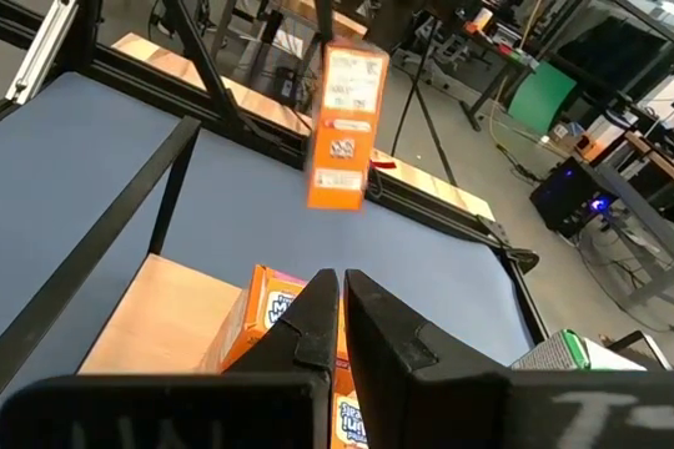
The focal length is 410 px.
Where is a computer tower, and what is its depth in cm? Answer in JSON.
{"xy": [568, 198], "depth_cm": 326.9}
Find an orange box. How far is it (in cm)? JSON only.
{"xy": [355, 74], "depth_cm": 27.7}
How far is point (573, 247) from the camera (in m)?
3.27
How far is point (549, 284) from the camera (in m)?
2.62
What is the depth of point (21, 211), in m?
0.36
